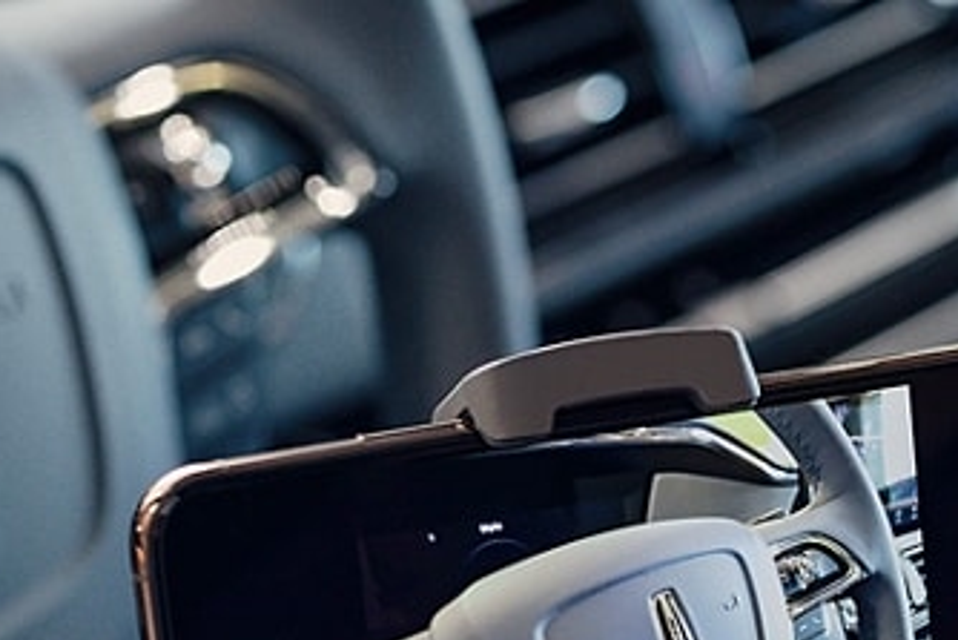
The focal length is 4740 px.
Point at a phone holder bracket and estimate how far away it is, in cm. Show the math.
Pixel: (603, 383)
Edge pixels: (434, 408), (755, 368)
Apparent size = sqrt((755 - 434)**2 + (408 - 368)**2) = 323 px
True size ~ 4.9 cm
Distance = focal length * true size / apparent size = 4740 * 4.9 / 323 = 71.9 cm
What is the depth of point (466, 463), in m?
0.706
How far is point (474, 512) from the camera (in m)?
0.709
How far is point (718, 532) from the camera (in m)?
0.727
